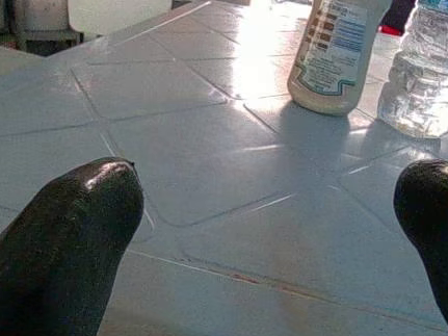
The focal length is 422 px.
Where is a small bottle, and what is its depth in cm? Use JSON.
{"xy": [339, 17], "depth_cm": 29.8}
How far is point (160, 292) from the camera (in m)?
0.15
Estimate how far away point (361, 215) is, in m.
0.21
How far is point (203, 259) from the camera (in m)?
0.16
